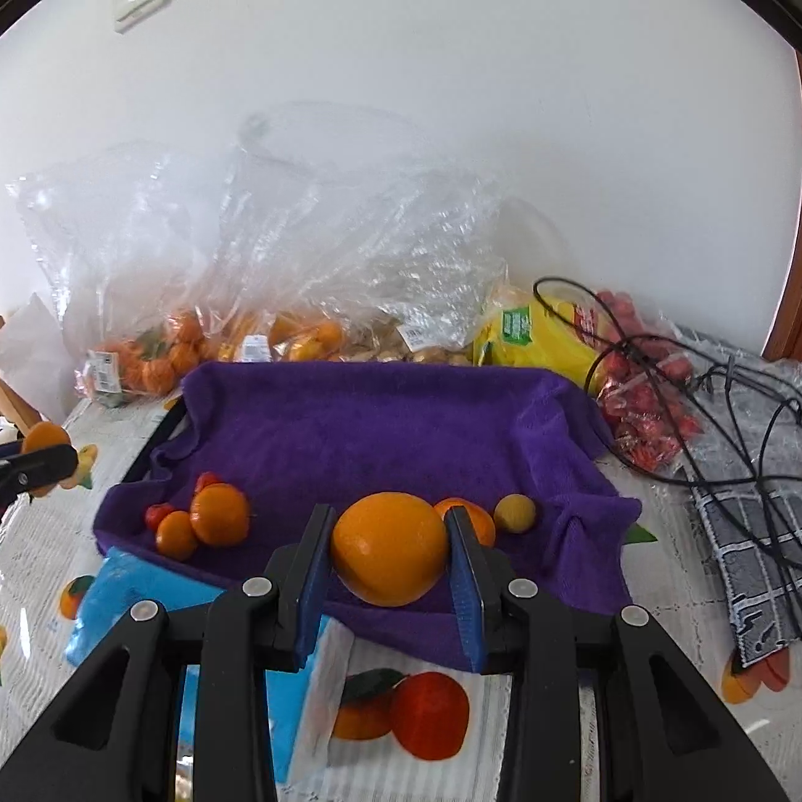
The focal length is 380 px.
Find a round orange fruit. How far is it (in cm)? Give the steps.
Location: (390, 538)
Opposite edges: (334, 567), (444, 531)
Apparent size = √((444 - 334)² + (567 - 531)²) = 116 px
True size ≈ 3.3 cm
Depth = focal length · true size / apparent size = 380 · 3.3 / 116 = 10.8 cm
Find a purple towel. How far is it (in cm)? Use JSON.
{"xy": [305, 435], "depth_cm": 31.4}
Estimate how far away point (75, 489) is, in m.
0.295
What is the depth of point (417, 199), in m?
0.279
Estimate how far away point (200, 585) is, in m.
0.163
